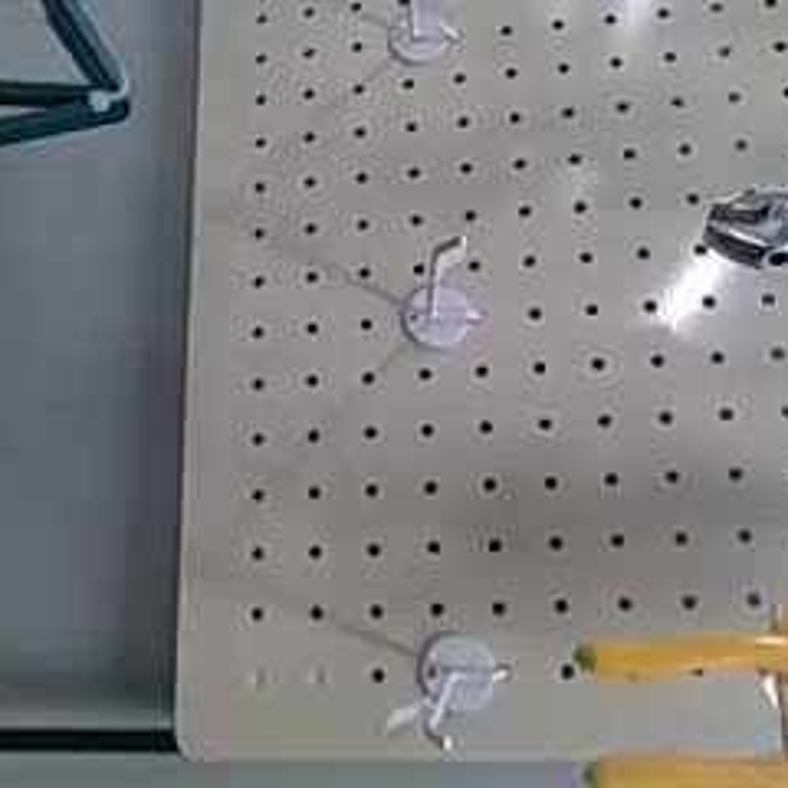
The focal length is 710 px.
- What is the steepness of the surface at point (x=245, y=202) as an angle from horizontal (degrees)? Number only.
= 3
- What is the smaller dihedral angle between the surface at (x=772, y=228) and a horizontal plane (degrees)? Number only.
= 29
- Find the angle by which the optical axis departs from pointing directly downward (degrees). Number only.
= 14
